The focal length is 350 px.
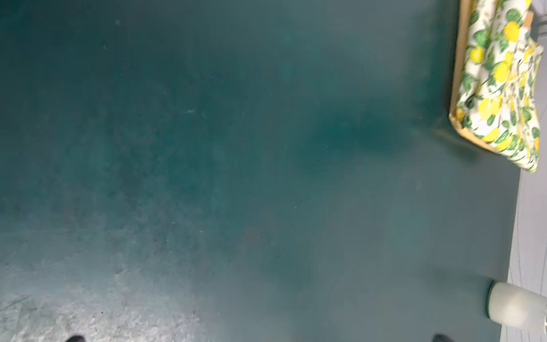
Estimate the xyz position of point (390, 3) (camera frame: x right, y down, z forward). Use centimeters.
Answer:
(11.4, -15.5, 34.5)

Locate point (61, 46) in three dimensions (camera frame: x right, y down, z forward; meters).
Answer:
(-0.104, -0.057, 0.164)

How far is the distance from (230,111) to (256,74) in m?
0.033

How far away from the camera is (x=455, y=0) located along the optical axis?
43.6 cm

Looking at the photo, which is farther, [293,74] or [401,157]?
[401,157]

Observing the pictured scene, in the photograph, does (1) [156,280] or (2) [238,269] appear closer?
(1) [156,280]

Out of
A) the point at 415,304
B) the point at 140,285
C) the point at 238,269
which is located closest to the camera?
the point at 140,285

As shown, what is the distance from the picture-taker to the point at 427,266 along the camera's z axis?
16.79 inches

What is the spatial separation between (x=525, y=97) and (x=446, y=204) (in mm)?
204

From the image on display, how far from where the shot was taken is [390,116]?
35.6cm

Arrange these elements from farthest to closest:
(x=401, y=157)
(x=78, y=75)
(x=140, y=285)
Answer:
(x=401, y=157) → (x=140, y=285) → (x=78, y=75)

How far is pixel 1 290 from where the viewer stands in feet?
0.505

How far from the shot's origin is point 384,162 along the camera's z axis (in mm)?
353

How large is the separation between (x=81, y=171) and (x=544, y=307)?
630 mm

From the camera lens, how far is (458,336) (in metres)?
0.501

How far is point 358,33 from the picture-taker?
31.4cm

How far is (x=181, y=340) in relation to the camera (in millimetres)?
216

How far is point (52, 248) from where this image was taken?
16.7 cm

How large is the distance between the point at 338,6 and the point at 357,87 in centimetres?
6.7

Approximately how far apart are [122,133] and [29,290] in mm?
84

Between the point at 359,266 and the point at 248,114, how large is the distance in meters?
0.183

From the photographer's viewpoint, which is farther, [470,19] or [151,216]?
[470,19]

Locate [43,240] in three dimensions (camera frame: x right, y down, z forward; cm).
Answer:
(-11.2, 3.2, 16.4)
